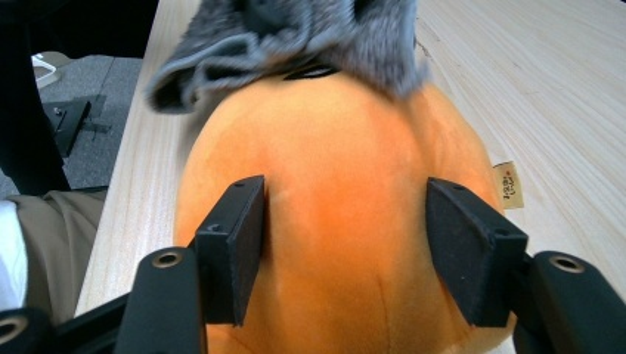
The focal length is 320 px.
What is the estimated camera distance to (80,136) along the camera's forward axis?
1.148 m

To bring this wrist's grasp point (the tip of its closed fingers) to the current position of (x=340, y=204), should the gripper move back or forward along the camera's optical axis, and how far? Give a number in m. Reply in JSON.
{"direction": "back", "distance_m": 0.022}

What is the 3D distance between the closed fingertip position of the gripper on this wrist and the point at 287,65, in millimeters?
54

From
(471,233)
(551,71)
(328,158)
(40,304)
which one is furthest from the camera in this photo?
(551,71)

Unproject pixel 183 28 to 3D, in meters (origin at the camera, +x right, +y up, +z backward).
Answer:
(-0.132, 0.152, -0.326)

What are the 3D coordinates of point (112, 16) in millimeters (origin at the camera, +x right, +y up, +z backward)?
(-705, 565, -1123)

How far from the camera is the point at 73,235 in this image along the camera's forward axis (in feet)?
0.811

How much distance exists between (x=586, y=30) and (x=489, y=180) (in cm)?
41.3

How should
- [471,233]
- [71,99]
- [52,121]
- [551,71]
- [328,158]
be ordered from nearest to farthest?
[471,233] → [328,158] → [551,71] → [52,121] → [71,99]

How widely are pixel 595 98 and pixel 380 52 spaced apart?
0.290 meters

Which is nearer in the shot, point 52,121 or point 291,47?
point 291,47

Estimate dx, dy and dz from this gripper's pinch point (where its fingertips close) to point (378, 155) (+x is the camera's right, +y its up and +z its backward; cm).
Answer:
(1.1, 1.3, 1.8)

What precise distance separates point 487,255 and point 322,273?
41 mm

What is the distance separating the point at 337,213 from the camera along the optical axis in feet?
0.296

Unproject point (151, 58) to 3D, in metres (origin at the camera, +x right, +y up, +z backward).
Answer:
(-0.145, 0.107, -0.287)

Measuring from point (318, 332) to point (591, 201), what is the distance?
211mm

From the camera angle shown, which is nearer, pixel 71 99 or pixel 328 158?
pixel 328 158

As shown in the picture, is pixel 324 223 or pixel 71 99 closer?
pixel 324 223

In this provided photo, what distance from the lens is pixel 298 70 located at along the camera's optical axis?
0.123 meters

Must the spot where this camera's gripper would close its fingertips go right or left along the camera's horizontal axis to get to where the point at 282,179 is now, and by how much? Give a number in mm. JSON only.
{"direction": "left", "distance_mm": 18}

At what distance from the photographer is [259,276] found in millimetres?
92

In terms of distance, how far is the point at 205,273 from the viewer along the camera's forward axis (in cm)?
6.7

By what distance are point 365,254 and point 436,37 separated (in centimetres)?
32.4

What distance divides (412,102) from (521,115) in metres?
0.205

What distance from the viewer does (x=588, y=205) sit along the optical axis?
0.198 metres

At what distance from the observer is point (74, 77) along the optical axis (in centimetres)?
137.6

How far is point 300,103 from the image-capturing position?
4.15 inches
